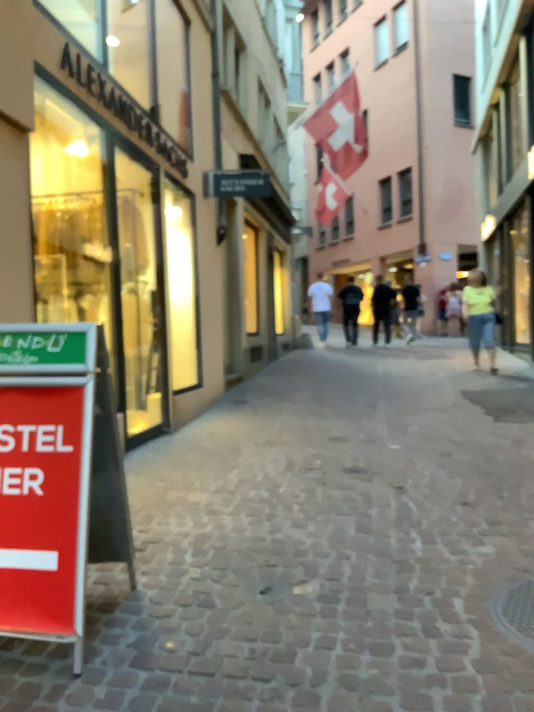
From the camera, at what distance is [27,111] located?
315 cm

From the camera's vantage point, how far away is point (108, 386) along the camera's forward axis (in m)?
2.38

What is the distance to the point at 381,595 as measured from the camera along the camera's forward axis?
2512 millimetres

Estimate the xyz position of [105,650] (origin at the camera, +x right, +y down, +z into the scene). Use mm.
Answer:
(-569, 1075, 2150)

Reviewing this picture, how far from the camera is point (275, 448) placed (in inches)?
194

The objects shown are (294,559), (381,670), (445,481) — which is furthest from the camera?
(445,481)

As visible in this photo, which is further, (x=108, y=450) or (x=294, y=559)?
(x=294, y=559)

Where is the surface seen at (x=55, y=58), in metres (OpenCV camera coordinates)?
(-1.29, -1.78, 3.72)

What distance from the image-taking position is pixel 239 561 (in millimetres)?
2844

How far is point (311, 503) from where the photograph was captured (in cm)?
361

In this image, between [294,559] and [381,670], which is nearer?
[381,670]

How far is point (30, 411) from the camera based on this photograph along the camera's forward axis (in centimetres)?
218

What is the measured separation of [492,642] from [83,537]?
4.84 ft

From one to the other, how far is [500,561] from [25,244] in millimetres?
2838

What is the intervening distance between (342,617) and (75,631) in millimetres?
993

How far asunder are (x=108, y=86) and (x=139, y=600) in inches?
147

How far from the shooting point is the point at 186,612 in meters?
2.41

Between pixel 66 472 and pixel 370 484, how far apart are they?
2.35 meters

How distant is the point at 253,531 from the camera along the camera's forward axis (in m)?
3.20

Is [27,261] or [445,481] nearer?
[27,261]

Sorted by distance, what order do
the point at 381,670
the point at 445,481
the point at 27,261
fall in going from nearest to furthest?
the point at 381,670
the point at 27,261
the point at 445,481

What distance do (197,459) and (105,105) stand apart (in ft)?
9.02

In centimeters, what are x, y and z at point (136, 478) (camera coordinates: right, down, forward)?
(-89, 89, 414)
